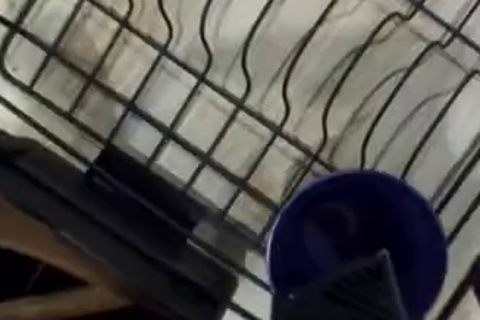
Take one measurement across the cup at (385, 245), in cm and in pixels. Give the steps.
Real size ~ 7.5 cm
Edge pixels: (275, 218), (446, 261)
Size in the image = sqrt((446 - 275)**2 + (261 - 218)**2) = 176 px
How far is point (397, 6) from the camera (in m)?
0.334
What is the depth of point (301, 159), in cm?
34.1
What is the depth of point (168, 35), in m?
0.331
